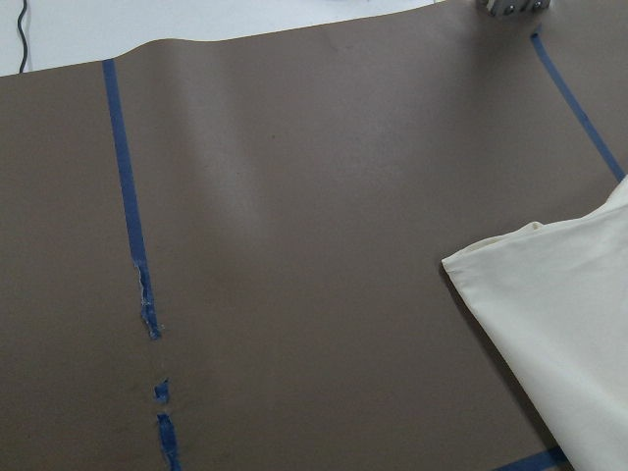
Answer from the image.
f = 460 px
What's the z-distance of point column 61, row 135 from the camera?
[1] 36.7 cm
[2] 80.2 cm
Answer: 1
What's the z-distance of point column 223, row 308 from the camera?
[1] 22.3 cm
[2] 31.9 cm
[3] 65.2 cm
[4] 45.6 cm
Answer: 2
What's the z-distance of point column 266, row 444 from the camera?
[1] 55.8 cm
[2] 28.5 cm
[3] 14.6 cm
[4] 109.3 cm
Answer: 2
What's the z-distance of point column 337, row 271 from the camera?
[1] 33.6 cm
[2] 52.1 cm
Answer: 1
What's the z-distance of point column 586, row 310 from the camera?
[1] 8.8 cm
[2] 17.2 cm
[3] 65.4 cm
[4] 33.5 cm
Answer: 4
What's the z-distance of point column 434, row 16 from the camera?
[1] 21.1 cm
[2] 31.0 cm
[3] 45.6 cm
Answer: 3
